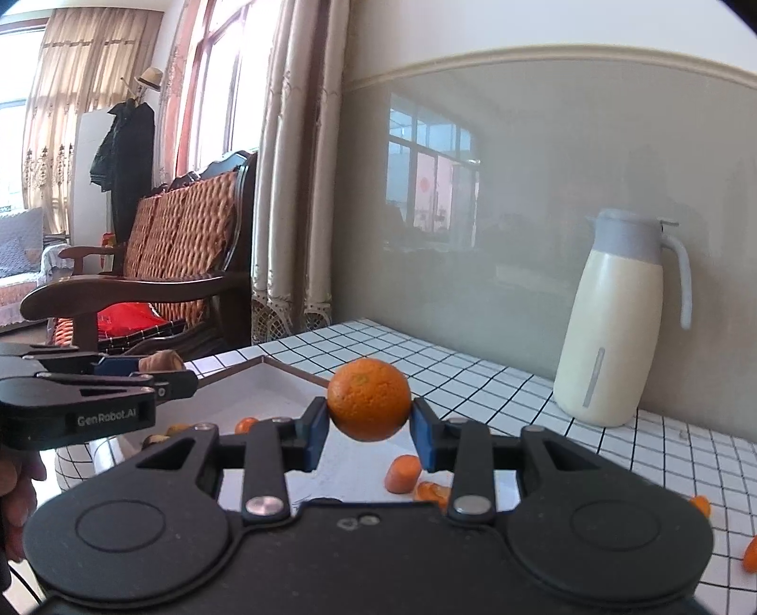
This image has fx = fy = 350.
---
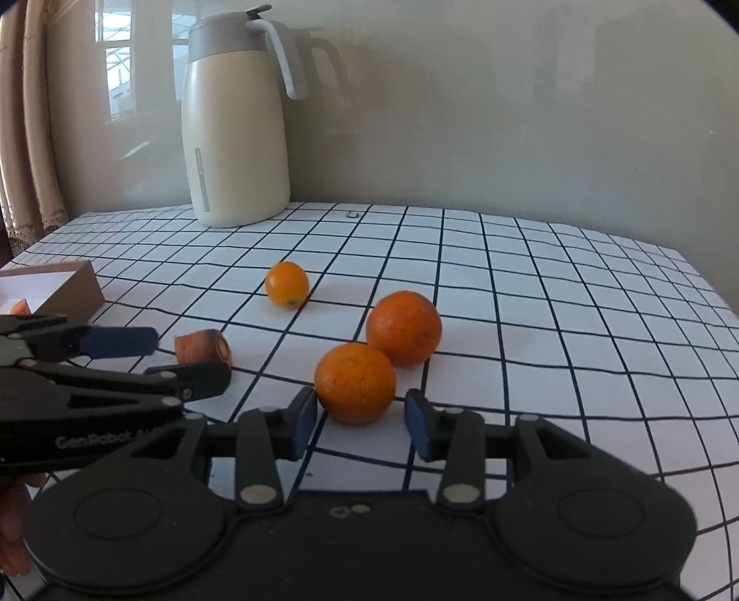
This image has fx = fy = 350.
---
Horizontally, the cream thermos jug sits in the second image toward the left.
